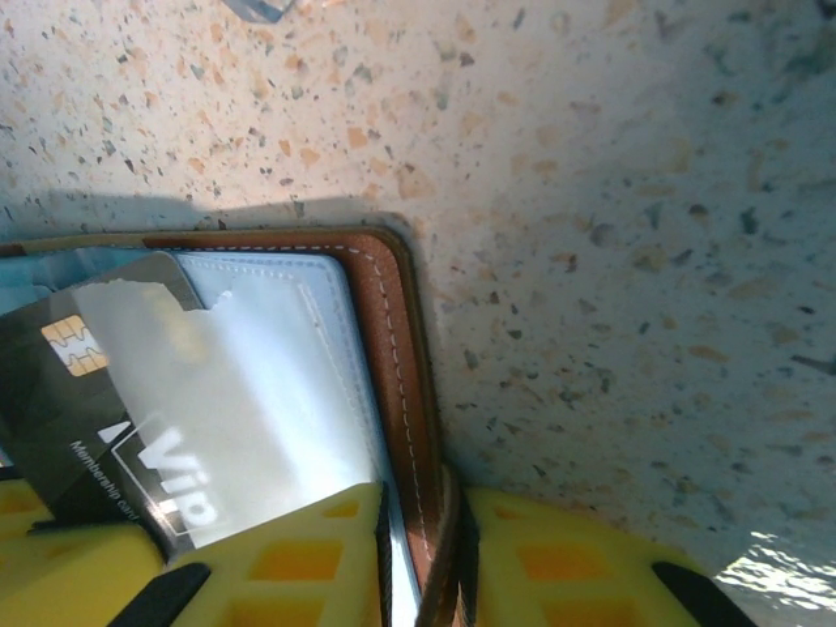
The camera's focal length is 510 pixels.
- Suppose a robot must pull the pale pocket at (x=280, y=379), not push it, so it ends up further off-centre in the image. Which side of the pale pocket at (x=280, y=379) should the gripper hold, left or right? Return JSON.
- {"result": "left"}
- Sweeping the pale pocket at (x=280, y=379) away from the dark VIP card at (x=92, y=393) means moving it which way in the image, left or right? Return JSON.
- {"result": "right"}
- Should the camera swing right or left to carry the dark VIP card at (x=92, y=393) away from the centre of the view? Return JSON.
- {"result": "right"}
